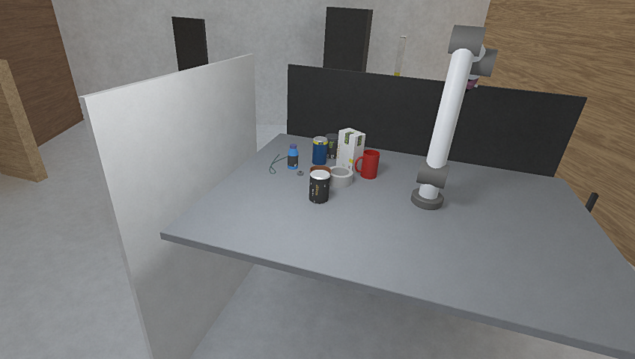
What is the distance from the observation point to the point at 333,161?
1.59 metres

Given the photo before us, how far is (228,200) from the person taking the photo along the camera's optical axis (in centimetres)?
124.0

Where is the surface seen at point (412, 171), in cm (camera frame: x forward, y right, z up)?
(154.7, 43.5, 3.6)

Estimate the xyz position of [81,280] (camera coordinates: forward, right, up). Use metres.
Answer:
(2.093, -1.455, -0.620)

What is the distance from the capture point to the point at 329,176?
4.000ft

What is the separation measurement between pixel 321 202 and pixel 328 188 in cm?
5.6

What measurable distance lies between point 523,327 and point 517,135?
3.711ft

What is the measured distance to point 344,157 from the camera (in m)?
1.49

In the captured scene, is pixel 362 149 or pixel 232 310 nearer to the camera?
pixel 362 149

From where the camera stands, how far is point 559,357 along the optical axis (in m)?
1.81

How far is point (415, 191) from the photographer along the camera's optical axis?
1.31 meters

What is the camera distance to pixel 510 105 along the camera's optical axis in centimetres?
162.0

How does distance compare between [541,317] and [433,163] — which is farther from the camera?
[433,163]

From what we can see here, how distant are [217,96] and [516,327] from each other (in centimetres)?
135.4

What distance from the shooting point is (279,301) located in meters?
2.04

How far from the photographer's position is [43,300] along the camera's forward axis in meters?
1.94

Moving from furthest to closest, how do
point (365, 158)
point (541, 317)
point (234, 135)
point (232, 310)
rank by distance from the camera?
point (232, 310), point (234, 135), point (365, 158), point (541, 317)

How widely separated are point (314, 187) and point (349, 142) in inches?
12.60

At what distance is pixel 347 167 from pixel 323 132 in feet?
1.73

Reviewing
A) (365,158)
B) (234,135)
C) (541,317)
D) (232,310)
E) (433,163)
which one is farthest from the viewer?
(232,310)

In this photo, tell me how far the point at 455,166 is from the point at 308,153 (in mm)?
710

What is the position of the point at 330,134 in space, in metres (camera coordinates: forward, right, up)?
(1.623, 0.063, 0.216)
